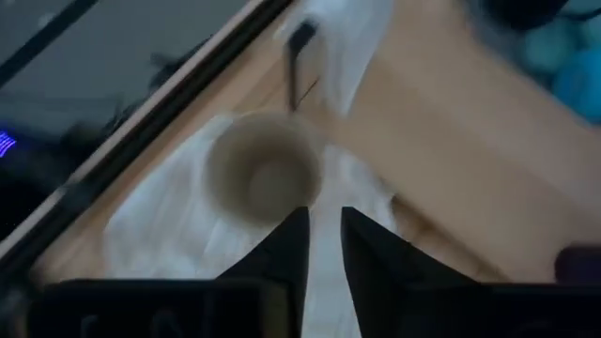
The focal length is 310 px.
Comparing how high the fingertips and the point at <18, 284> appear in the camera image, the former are higher.
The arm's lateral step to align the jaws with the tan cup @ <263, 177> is 5.6 cm to the left.
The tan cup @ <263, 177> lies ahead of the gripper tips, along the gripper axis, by 22.8 cm.
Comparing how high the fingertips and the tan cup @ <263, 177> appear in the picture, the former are lower.
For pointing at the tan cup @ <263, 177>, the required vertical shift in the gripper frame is down.
